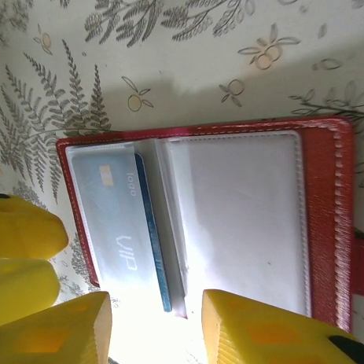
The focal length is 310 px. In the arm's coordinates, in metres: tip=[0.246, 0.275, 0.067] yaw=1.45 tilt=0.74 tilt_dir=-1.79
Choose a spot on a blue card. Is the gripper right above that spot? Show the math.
Blue card: pixel (116, 228)
Going straight down, the gripper lands at: (231, 244)
Error right in the picture ≈ -0.065 m
Error up in the picture ≈ -0.013 m, after correcting for the viewing angle (in raw pixels, the point is above the landing spot)
Picture right, in the arm's axes = (cos(yaw), sin(yaw)) = (cos(1.45), sin(1.45)) = (0.121, 0.993)
Picture up, in the arm's axes = (-sin(yaw), cos(yaw)) = (-0.993, 0.121)
Move = error right × picture right + error up × picture up = -0.065 × (0.121, 0.993) + (-0.013) × (-0.993, 0.121) = (0.005, -0.066) m
Target = tip + move = (0.246, 0.275) + (0.005, -0.066) = (0.251, 0.209) m
Distance to move = √(0.005² + (-0.066)²) = 0.066 m
Lined up (within 0.02 m)? 0.066 ≥ 0.02, so no
